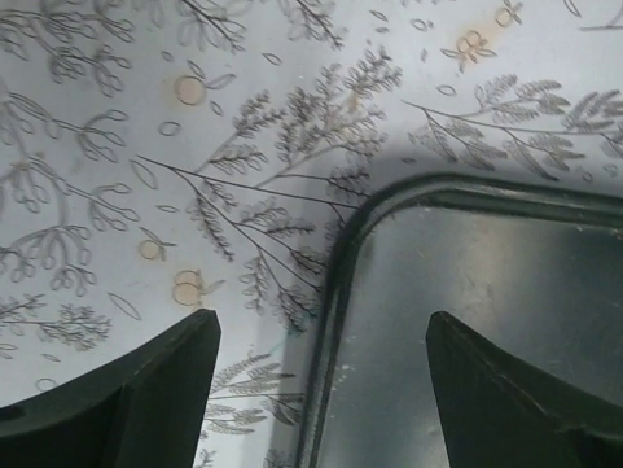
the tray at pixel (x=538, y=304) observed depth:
206 mm.
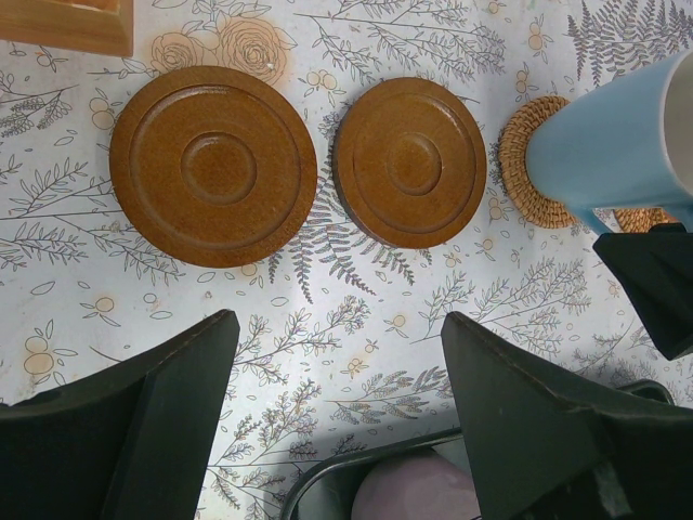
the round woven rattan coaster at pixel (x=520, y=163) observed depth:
305 mm.
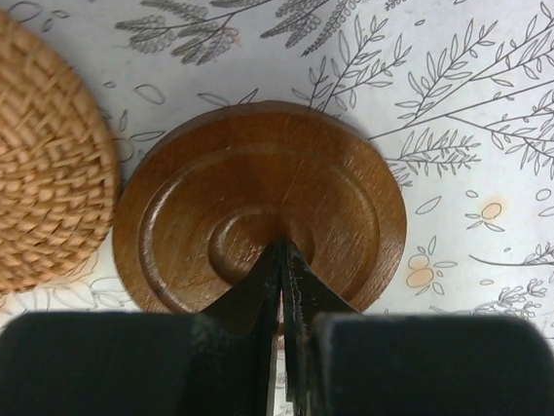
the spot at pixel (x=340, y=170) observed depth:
133 mm.
